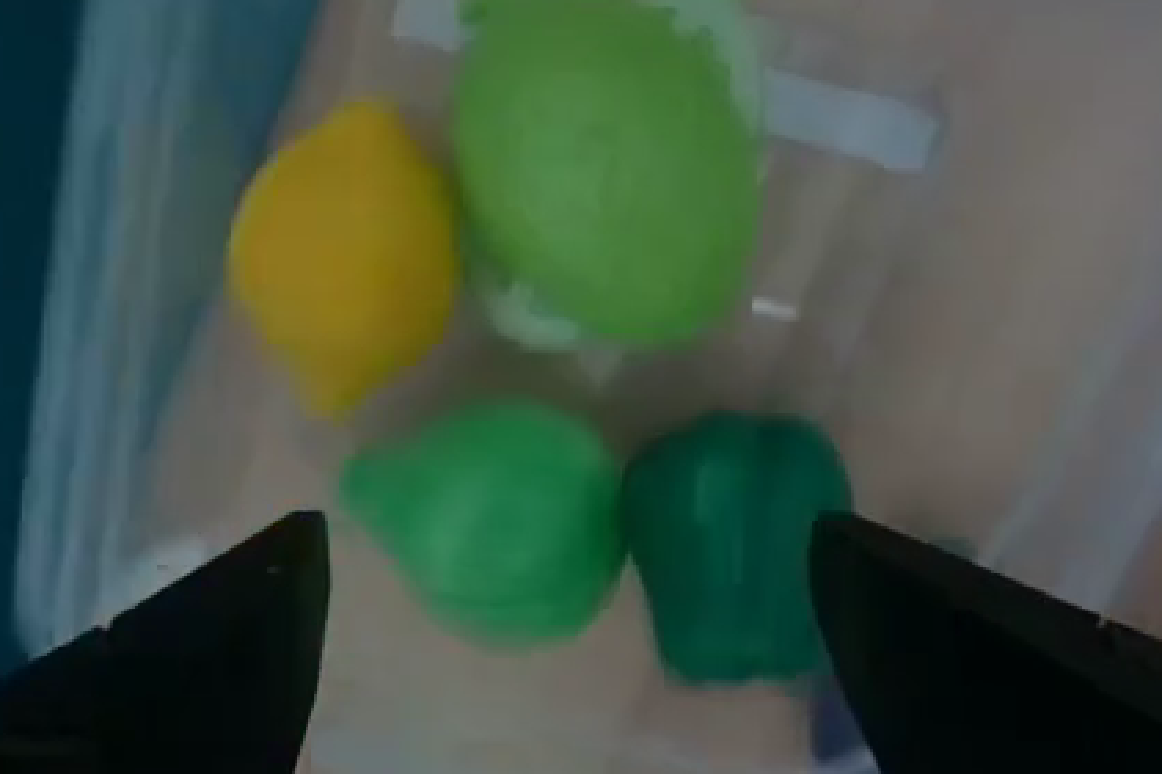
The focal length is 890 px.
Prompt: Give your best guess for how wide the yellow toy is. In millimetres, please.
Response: 44 mm

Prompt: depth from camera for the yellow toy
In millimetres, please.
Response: 154 mm

